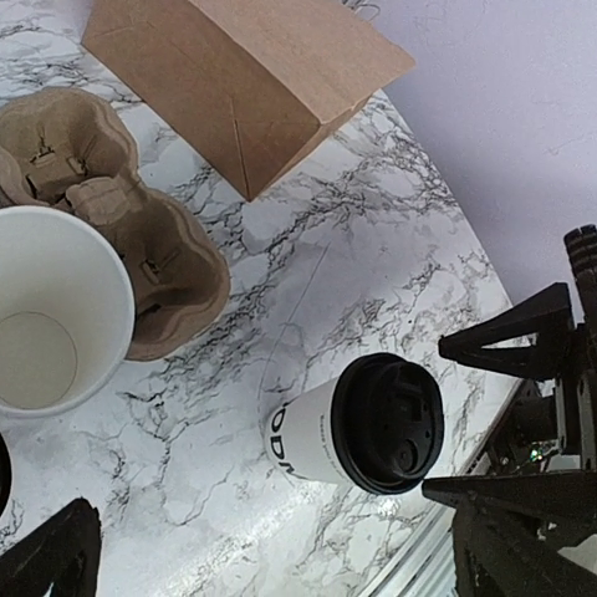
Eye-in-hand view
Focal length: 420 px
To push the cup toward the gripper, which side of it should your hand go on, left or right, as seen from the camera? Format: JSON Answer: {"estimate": "left"}
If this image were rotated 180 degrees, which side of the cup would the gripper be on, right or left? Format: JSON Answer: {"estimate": "left"}
